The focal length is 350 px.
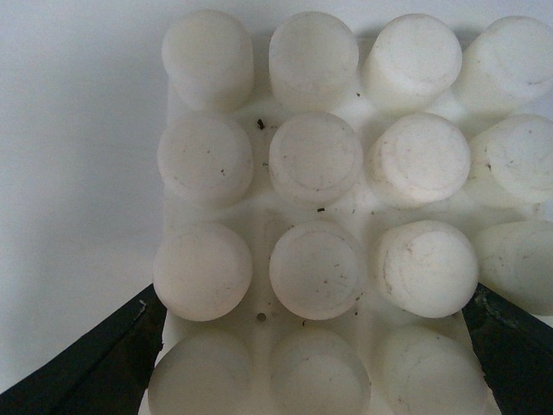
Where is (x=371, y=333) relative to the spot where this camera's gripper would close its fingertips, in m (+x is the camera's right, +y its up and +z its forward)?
(0.020, -0.013, 0.000)

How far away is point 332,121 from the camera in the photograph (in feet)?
0.291

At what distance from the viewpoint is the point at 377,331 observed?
0.329 feet

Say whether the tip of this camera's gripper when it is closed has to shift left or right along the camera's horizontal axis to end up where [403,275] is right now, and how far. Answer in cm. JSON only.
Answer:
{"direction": "right", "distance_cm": 2.4}

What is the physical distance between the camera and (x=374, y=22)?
0.414 feet

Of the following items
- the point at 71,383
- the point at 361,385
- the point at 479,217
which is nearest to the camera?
the point at 71,383

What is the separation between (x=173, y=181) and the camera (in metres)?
0.086

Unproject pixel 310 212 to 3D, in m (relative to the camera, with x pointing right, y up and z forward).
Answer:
(0.010, 0.000, 0.102)

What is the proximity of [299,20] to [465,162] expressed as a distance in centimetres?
5.8

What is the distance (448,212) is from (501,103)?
0.113 feet

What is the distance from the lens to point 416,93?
0.093 metres

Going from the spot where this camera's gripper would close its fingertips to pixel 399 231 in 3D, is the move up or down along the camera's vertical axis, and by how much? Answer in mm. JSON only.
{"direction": "up", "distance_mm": 17}

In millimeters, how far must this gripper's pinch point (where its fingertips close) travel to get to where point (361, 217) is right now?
27

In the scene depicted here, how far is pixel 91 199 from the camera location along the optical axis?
0.383 ft

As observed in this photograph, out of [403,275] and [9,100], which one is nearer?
[403,275]

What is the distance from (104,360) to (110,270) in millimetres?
50

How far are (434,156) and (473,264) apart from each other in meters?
0.029

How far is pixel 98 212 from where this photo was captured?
0.116 m

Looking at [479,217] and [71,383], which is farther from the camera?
[479,217]

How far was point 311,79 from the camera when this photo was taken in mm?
91

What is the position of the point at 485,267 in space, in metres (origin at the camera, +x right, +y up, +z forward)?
(0.057, -0.015, 0.094)

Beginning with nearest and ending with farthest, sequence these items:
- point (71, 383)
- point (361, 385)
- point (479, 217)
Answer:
point (71, 383)
point (361, 385)
point (479, 217)

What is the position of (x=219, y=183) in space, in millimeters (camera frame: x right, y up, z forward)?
(-14, 7, 86)

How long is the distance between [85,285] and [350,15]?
0.133 meters

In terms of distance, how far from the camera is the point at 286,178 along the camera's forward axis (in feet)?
0.286

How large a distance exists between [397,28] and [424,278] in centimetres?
6.7
